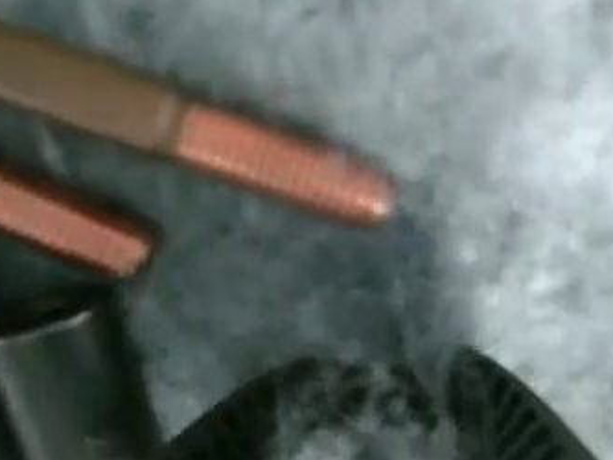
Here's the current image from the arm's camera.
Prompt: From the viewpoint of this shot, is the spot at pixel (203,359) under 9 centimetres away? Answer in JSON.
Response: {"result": false}

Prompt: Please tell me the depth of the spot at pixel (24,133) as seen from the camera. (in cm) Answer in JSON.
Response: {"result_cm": 10.9}

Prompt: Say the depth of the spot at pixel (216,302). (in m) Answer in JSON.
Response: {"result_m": 0.115}

